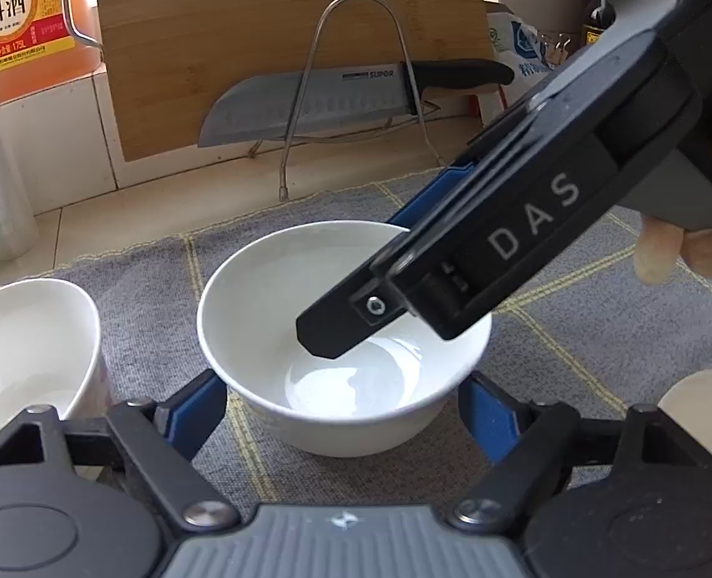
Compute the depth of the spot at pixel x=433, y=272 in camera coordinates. Around 8.7 cm.
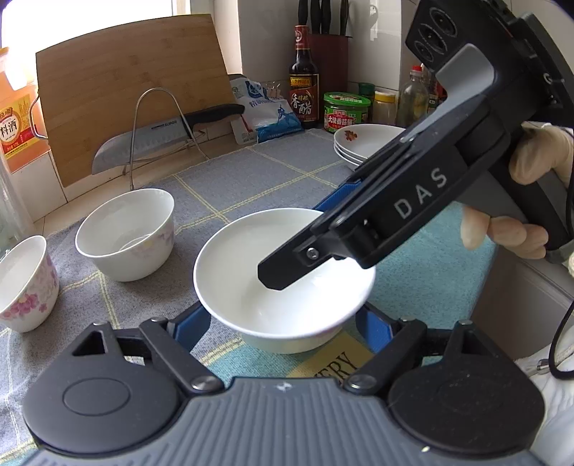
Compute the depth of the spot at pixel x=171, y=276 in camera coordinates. Around 23.1 cm.
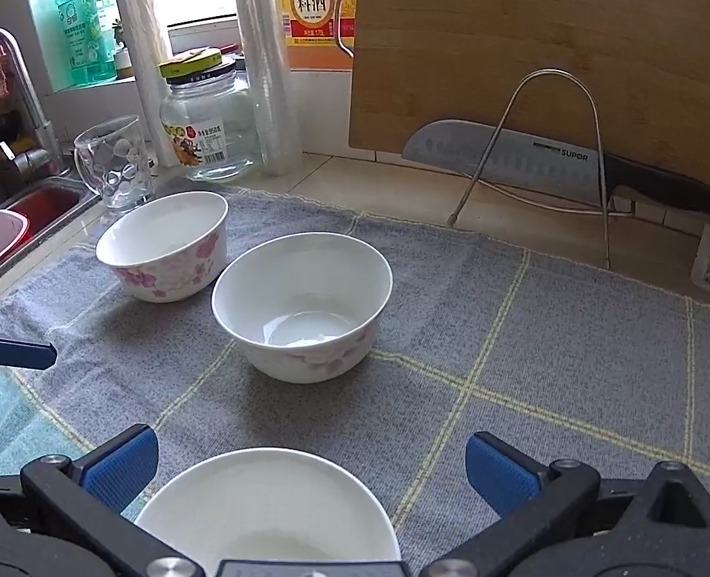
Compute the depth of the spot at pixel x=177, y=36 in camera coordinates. Around 67.7 cm.
